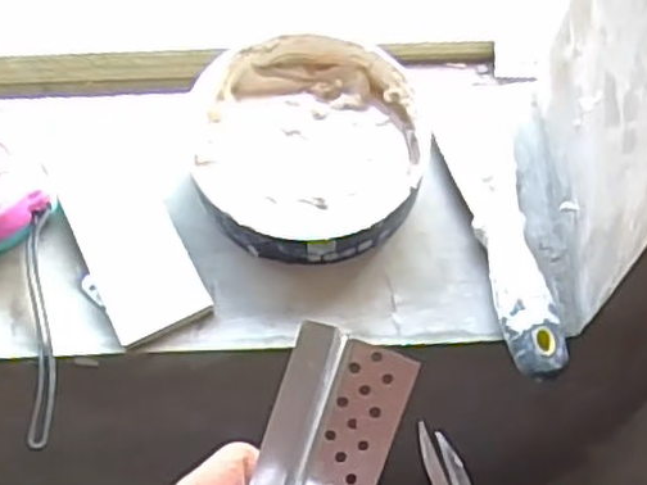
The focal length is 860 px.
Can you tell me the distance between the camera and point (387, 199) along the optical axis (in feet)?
1.650

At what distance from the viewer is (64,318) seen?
0.501 metres

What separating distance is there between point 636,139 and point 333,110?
216 millimetres

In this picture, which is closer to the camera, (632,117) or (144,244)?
(632,117)

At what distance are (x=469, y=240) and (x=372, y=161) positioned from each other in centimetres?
7.7

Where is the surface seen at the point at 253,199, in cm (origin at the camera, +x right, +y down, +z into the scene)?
(-4.1, -2.5, 50.4)

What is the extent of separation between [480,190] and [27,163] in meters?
0.280

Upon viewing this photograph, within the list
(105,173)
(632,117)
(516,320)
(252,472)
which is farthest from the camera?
(105,173)

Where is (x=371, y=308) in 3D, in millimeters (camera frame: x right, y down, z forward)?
(29, 39, 512)

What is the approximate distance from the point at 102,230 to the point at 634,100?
1.023 feet

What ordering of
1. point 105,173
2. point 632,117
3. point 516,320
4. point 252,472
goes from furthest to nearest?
point 105,173 → point 516,320 → point 632,117 → point 252,472

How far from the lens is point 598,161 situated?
18.32 inches

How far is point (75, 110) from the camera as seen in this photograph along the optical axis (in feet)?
1.807

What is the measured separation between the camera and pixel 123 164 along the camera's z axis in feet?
1.787

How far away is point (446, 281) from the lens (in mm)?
522

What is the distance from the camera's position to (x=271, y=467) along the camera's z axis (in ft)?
0.881

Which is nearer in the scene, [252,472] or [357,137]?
[252,472]

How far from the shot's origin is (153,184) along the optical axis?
21.33 inches

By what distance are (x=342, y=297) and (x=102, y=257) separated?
146mm

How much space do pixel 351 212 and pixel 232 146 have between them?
0.097 metres

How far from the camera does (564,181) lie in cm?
52.8

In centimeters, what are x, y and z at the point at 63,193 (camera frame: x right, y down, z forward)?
(-16.1, -3.1, 53.2)

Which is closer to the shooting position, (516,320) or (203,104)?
(516,320)
